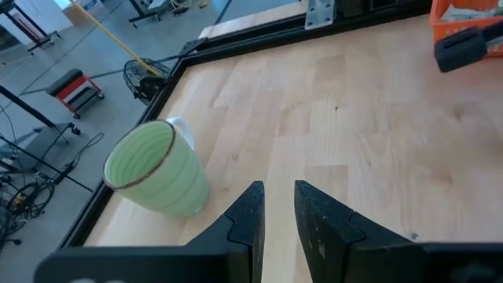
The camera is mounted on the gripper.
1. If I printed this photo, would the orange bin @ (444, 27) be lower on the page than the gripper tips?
No.
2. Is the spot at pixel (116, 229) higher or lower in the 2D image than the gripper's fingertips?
In the 2D image, the spot at pixel (116, 229) appears lower than the gripper's fingertips.
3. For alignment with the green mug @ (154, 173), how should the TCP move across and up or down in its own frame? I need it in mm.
In the tool frame, pointing the fingers straight at the green mug @ (154, 173) calls for a shift of 102 mm to the left and 50 mm down.
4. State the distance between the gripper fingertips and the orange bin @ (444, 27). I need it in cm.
Distance from the claw tips to the orange bin @ (444, 27) is estimated at 32.0 cm.
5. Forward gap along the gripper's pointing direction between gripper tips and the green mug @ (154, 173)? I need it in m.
In the gripper's forward direction, the gap from the tips to the green mug @ (154, 173) measures 0.115 m.
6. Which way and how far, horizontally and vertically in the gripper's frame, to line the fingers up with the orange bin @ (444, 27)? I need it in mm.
The in-plane displacement from the gripper axis to the orange bin @ (444, 27) amounts to 211 mm to the right and 83 mm up.
